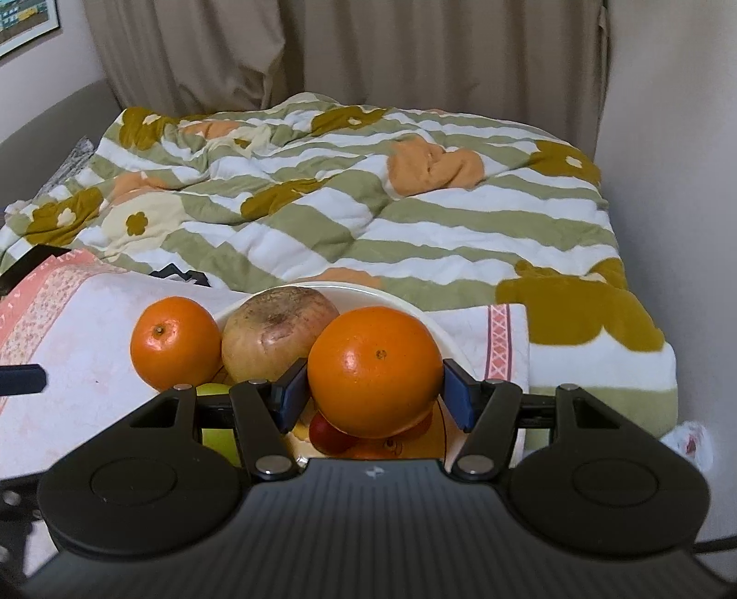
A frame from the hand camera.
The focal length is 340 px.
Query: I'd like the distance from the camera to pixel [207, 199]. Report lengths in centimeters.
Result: Pixel [207, 199] sits about 72.2 centimeters away.
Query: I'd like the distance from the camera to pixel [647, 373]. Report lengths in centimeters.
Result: Pixel [647, 373] sits about 27.3 centimeters away.
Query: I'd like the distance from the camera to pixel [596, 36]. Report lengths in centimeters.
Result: Pixel [596, 36] sits about 67.3 centimeters away.
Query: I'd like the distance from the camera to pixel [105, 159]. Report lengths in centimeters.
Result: Pixel [105, 159] sits about 89.1 centimeters away.
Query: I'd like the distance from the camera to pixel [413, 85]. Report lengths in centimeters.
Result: Pixel [413, 85] sits about 111.0 centimeters away.
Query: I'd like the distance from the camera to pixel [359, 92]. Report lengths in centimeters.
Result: Pixel [359, 92] sits about 119.7 centimeters away.
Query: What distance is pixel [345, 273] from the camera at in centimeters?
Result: About 51.5 centimeters.
